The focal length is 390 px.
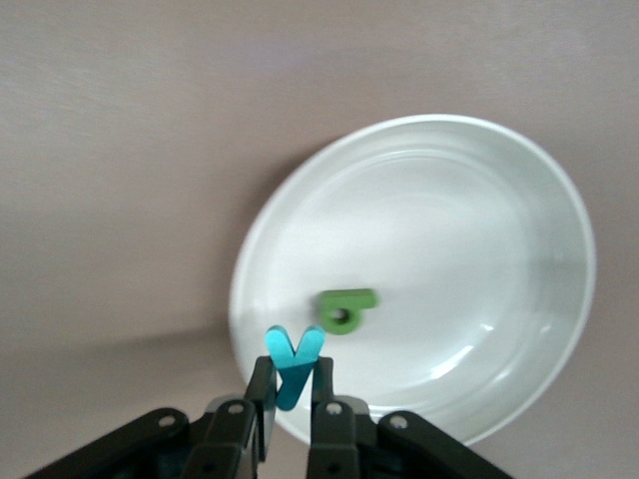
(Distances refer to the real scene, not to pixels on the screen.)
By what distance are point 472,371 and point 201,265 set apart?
17.8 centimetres

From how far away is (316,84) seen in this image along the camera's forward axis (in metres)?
0.192

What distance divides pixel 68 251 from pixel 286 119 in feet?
0.425

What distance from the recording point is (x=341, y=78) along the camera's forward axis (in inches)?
7.59

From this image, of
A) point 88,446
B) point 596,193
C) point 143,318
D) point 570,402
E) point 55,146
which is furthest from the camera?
point 570,402

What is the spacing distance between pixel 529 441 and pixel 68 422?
0.301 metres

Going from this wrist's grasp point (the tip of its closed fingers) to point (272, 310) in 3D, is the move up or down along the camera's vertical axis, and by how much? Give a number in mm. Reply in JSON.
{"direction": "up", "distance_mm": 22}

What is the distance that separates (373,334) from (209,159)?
134mm

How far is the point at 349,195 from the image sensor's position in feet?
0.663

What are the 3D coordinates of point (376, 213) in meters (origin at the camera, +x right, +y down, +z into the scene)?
(0.029, -0.015, 0.208)

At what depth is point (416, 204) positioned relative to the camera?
210 millimetres

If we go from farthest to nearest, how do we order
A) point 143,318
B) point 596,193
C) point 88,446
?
1. point 596,193
2. point 143,318
3. point 88,446

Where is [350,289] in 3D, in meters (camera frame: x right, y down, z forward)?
(0.016, 0.027, 0.217)

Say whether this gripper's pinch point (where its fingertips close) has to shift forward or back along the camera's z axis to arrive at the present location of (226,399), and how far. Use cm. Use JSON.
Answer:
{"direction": "back", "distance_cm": 3.4}

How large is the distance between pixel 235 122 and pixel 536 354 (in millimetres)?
221

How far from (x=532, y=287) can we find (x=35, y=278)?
0.274m

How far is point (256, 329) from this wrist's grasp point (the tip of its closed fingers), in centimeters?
4.7

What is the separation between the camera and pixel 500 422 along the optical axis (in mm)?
233

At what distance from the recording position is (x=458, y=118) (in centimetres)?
18.3

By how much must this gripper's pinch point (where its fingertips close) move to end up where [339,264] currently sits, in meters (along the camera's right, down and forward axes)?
(0.021, -0.047, 0.049)

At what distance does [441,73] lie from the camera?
0.199 metres

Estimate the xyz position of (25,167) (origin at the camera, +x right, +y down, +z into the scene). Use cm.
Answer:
(-14.1, -3.5, 18.2)

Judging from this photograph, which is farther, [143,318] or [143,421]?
[143,318]

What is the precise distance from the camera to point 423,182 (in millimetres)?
207

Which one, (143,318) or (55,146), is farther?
(143,318)

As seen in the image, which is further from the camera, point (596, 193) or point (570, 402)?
point (570, 402)

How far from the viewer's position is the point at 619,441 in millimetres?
286
